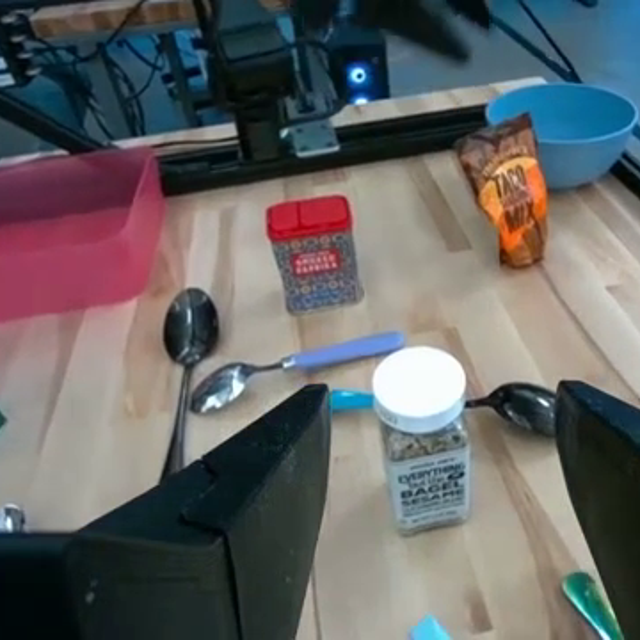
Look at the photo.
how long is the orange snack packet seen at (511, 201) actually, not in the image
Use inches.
4.8 in.
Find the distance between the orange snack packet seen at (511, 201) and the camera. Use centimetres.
48.2 cm.
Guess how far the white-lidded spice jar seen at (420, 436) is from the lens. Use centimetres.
27.4 cm.
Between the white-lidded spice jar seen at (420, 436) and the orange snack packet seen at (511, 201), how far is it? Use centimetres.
27.0 cm.
